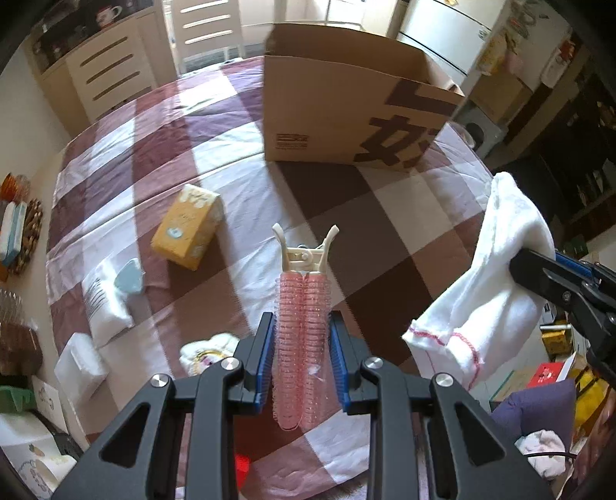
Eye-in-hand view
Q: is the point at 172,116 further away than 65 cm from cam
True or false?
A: False
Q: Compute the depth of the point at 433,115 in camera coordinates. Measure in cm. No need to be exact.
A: 21 cm
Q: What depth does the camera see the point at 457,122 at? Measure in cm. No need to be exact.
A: 122 cm
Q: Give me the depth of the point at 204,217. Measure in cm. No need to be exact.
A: 23 cm
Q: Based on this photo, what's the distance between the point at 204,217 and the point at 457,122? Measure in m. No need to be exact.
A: 1.81 m
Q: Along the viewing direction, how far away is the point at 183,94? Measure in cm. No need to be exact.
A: 36 cm
